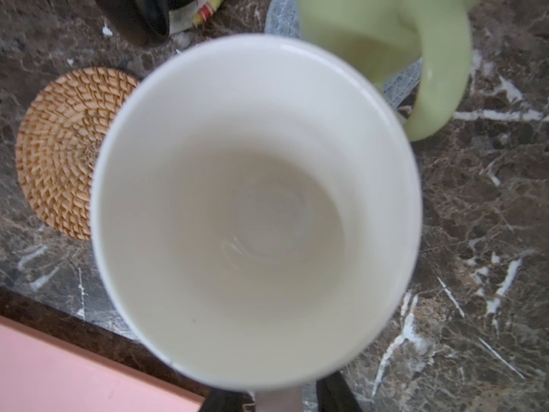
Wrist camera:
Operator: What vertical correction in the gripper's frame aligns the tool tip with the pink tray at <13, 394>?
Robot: 8.4 cm down
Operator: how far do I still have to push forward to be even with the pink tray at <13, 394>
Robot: 4.8 cm
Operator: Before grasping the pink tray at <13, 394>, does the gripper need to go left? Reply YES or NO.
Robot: YES
